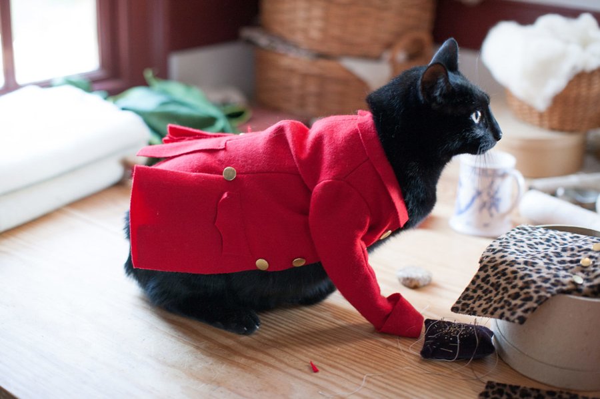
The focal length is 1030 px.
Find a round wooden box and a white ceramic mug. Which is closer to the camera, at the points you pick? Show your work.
Round wooden box: at (539, 145), depth ~ 151.2 cm
White ceramic mug: at (487, 194), depth ~ 131.7 cm
Depths: 131.7 < 151.2
Closer to the camera: white ceramic mug
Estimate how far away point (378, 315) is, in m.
1.10
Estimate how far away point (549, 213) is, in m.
1.33
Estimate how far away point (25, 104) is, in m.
1.36
